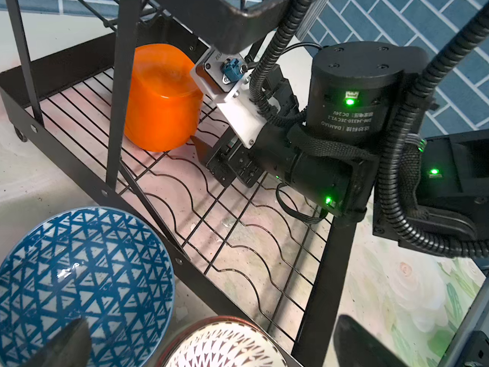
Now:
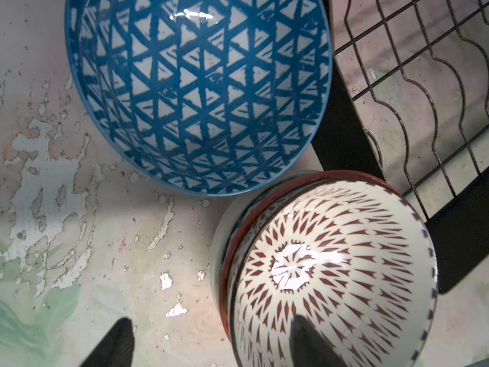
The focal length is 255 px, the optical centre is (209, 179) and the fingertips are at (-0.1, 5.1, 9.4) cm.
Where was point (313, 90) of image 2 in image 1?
[166, 277]
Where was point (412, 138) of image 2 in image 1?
[268, 260]
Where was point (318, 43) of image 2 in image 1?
[159, 250]
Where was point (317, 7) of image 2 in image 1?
[151, 233]
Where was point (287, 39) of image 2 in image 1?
[144, 250]
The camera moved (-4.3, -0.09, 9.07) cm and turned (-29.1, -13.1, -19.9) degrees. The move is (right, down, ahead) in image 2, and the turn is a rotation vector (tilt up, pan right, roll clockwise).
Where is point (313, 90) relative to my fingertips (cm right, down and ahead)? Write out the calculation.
Match in image 1: (166, 277)
Lens distortion: small
Corrected for the turn = (166, 277) rotated by (29.1, 13.1, 19.9) degrees = (219, 135)
Shift in x = 219 - 313 = -94 px
Pixels from centre = 219 - 209 = 10 px
Depth = (focal length * move right - pixels from centre * move ahead) / shift = (255 * (-4.3) - 10 * 9.07) / (-94) = (-1096.5 - 90.7) / (-94) = -1187.2 / (-94) = 12.6 cm
Right of the camera ~ 5.2 cm
Down from the camera ~ -4.2 cm
Offset = (right, down, depth) - fingertips = (5.2, -4.2, 12.6) - (-0.1, 5.1, 9.4) = (5.3, -9.3, 3.2) cm
Between the fingers? no
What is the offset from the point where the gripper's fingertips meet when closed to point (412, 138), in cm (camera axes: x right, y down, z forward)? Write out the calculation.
Match in image 1: (268, 260)
Lens distortion: small
Corrected for the turn = (268, 260) rotated by (29.1, 13.1, 19.9) degrees = (319, 157)
Shift in x = 319 - 412 = -93 px
Pixels from centre = 319 - 209 = 110 px
Depth = (focal length * move right - pixels from centre * move ahead) / shift = (255 * (-4.3) - 110 * 9.07) / (-93) = (-1096.5 - 997.7) / (-93) = -2094.2 / (-93) = 22.5 cm
Right of the camera ~ 18.0 cm
Down from the camera ~ -3.5 cm
Offset = (right, down, depth) - fingertips = (18.0, -3.5, 22.5) - (-0.1, 5.1, 9.4) = (18.1, -8.6, 13.1) cm
Between the fingers? no
